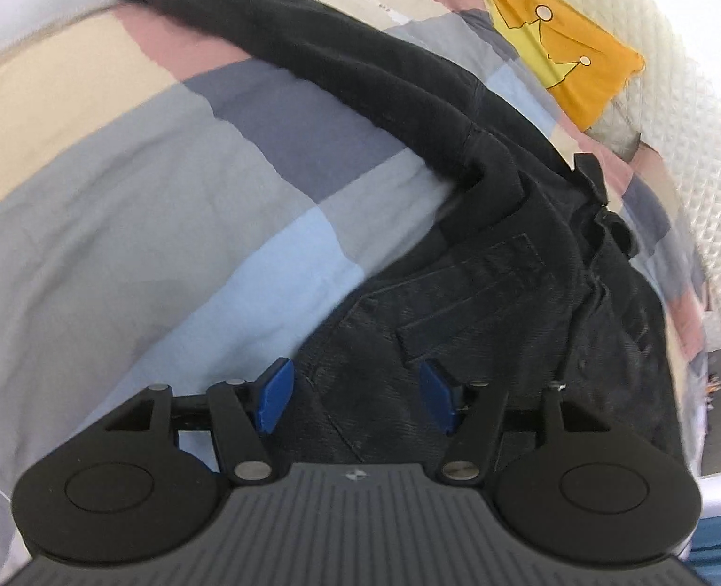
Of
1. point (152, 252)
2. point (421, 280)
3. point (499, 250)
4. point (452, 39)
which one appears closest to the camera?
point (152, 252)

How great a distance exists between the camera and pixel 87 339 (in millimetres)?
138

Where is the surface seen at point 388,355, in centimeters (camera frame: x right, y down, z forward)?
(1.7, 3.9, 21.4)

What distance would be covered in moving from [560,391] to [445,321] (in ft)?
0.520

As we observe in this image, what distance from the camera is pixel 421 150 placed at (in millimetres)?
308

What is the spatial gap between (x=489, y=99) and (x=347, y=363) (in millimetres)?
377

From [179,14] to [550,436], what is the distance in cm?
42.1

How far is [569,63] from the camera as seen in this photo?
633 mm

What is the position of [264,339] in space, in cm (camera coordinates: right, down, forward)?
(-5.4, 2.7, 18.9)

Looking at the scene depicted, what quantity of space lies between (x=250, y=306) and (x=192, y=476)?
0.469 feet

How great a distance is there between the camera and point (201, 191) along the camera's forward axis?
0.647 ft

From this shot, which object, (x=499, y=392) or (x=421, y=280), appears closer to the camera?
(x=499, y=392)

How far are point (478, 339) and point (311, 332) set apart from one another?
13.0 cm

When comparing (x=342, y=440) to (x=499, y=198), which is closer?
(x=342, y=440)

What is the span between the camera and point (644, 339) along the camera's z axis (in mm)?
405

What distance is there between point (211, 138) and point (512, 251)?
0.268 meters

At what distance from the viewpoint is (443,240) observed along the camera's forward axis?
275 mm

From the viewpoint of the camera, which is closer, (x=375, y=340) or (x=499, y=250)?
(x=375, y=340)

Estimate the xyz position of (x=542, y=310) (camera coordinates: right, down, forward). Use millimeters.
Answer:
(174, 17, 299)

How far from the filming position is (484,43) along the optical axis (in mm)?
560

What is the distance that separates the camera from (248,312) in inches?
7.46

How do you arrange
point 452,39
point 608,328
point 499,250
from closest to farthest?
point 499,250, point 608,328, point 452,39

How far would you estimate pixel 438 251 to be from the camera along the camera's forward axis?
0.880 feet
